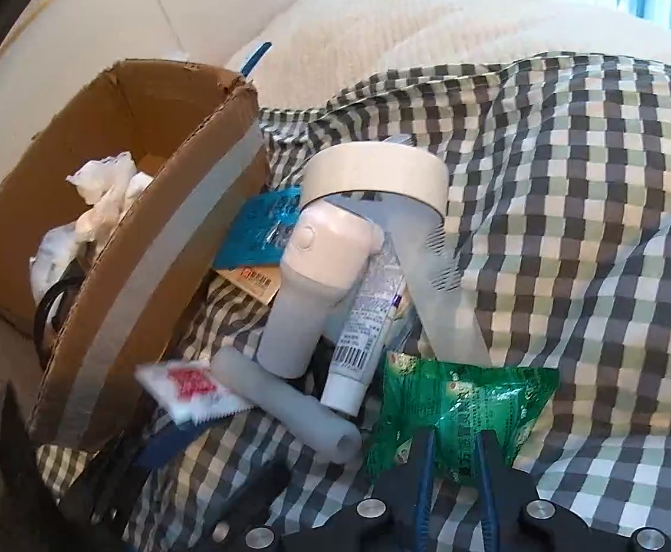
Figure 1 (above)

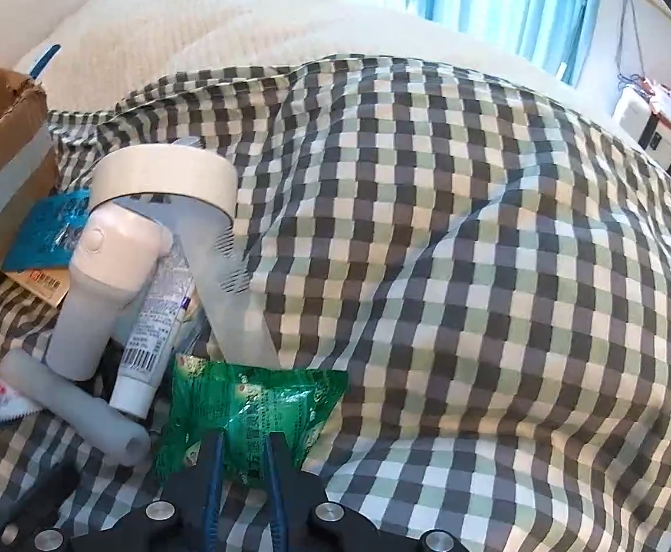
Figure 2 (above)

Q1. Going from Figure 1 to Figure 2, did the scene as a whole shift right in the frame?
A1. no

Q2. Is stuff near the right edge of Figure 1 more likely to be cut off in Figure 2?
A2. no

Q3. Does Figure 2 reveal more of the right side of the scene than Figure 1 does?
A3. yes

